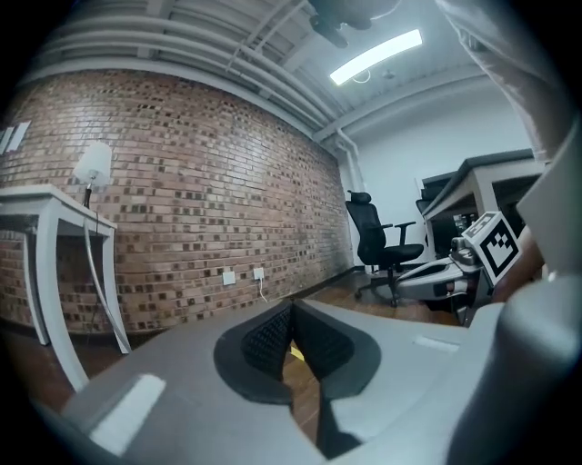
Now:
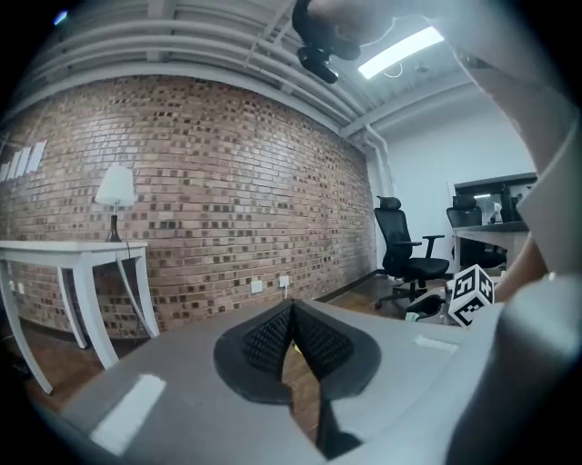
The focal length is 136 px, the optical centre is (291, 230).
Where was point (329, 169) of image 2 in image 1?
[302, 168]
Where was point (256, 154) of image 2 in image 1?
[232, 149]
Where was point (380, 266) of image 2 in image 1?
[357, 262]
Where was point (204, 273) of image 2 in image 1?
[172, 261]
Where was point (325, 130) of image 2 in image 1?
[298, 133]
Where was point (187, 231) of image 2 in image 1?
[158, 216]
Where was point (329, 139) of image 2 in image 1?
[303, 142]
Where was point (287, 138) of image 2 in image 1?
[262, 137]
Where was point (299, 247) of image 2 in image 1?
[273, 239]
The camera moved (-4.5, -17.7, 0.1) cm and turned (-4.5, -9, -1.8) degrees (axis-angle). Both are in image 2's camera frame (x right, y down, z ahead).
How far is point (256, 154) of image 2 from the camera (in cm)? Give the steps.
In image 1: (232, 149)
Lens distortion: too large to triangulate
Depth ≈ 109.8 cm
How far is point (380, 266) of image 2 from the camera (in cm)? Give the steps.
In image 1: (357, 262)
Lens distortion: too large to triangulate
Depth ≈ 220.3 cm
